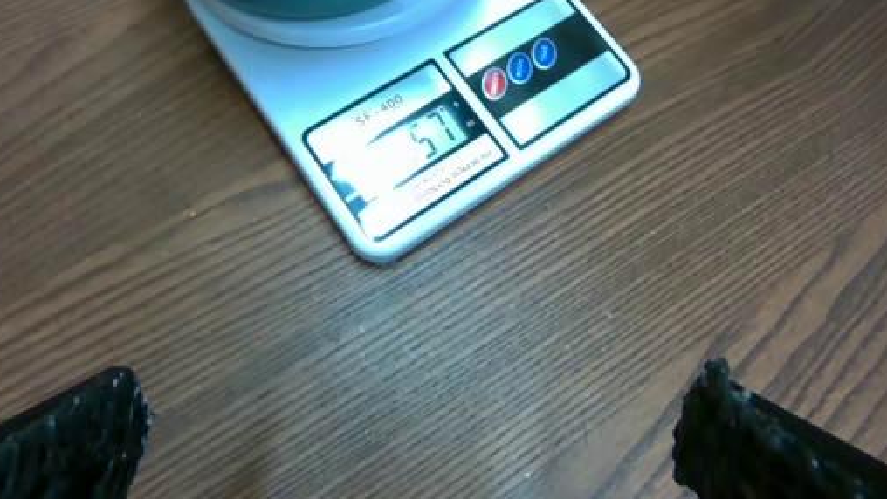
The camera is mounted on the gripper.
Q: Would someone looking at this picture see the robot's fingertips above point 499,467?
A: yes
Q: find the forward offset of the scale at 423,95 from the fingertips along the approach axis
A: approx. 167 millimeters
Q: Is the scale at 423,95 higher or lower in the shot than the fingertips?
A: higher
